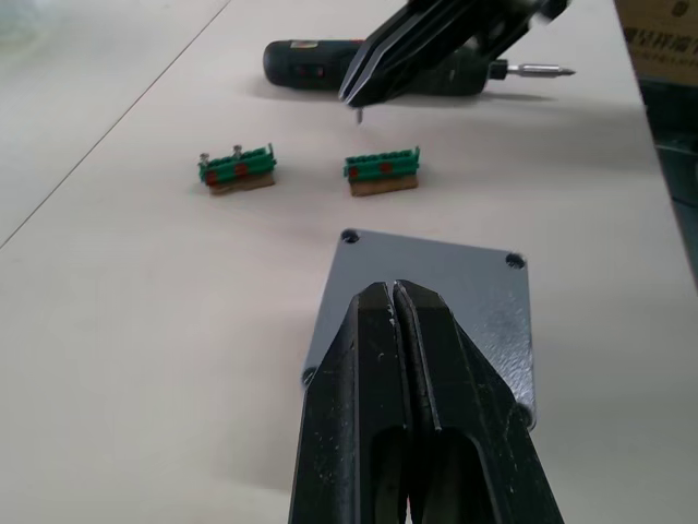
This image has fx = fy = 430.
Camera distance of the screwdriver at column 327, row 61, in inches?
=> around 12.5 inches
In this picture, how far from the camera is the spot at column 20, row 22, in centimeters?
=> around 42.7 centimeters
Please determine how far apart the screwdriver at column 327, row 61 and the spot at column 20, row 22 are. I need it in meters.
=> around 0.345 meters
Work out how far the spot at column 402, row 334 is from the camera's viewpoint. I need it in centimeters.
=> around 7.5 centimeters
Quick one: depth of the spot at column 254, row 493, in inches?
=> around 6.7 inches
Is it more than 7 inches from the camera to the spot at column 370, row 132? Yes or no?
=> yes
